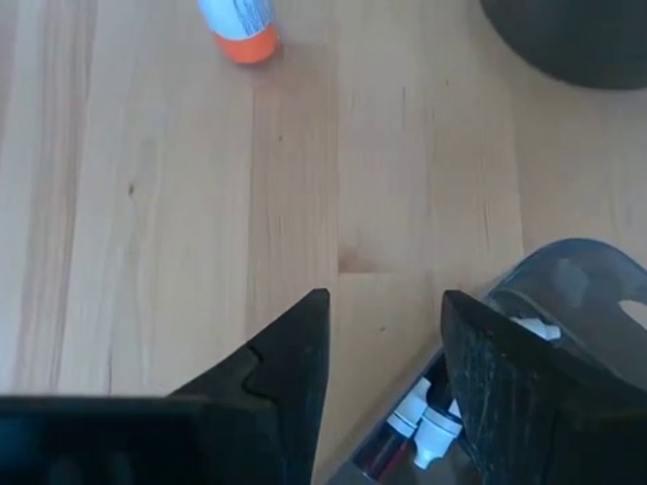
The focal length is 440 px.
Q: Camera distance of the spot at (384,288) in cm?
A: 22.0 cm
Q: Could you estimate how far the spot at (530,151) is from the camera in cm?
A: 22.8 cm
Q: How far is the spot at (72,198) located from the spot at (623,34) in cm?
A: 29.4 cm
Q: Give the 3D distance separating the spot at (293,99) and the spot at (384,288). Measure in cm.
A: 11.4 cm
